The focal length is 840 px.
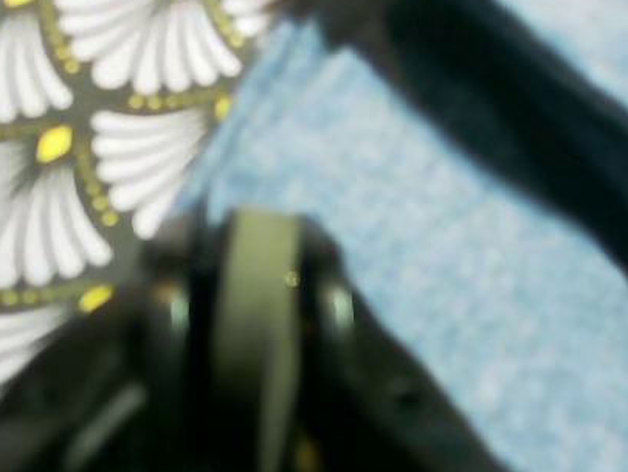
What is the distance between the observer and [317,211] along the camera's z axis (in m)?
0.14

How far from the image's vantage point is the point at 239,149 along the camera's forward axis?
0.446 ft

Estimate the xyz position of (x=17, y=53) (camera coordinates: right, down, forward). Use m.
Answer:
(-0.047, -0.029, 0.132)

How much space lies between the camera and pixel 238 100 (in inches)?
5.52

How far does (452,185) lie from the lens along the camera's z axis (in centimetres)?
14.5

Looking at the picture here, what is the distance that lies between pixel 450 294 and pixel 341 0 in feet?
0.18

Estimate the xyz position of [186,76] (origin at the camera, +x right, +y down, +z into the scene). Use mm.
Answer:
(-21, -26, 139)

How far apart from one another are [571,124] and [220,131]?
0.197 feet

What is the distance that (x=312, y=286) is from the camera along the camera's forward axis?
0.332 feet

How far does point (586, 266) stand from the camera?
14.5cm

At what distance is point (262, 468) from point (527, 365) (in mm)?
53

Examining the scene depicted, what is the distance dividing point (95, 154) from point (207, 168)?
17 millimetres

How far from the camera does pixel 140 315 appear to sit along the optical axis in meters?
0.09

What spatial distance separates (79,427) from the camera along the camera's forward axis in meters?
0.08

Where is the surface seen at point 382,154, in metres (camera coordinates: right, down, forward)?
(0.011, -0.013, 0.144)

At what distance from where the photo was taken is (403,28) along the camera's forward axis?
0.510 feet
